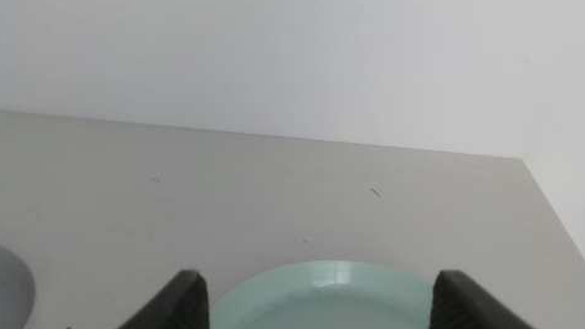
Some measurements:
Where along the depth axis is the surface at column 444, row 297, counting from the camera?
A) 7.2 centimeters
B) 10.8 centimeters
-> B
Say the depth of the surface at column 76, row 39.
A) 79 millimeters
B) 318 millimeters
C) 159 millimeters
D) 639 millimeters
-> D
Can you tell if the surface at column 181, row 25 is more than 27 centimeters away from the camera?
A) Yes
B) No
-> A
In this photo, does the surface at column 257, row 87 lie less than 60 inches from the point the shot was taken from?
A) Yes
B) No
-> A
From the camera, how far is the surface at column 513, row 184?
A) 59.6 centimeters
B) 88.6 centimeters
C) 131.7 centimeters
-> A
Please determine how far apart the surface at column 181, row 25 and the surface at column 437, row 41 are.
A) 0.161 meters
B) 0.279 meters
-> B
